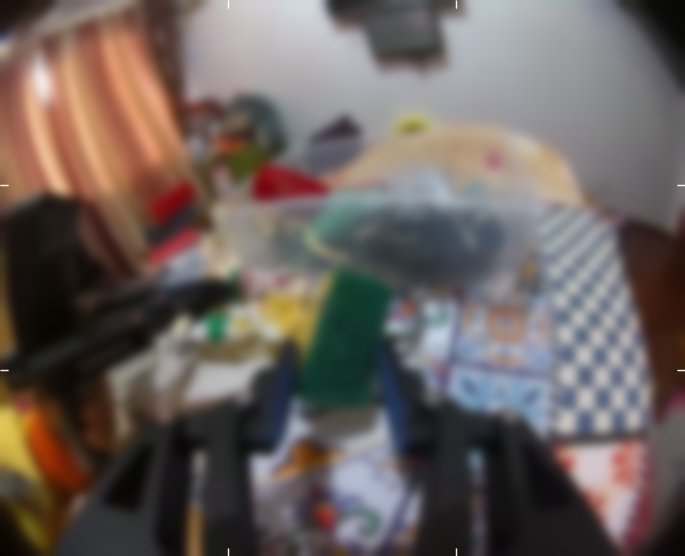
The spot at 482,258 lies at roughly 14.7 cm from the camera.
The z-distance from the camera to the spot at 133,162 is 125.5 cm.
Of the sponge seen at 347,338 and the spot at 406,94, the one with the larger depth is the spot at 406,94.
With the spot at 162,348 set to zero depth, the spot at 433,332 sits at -5.6 cm.
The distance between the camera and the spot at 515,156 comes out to 15.2 cm.
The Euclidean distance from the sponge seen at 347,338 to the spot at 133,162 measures 196.3 cm.
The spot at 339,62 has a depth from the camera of 116.5 cm.
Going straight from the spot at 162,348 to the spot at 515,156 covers 35.3 cm.
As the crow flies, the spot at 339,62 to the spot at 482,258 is 165.1 cm.
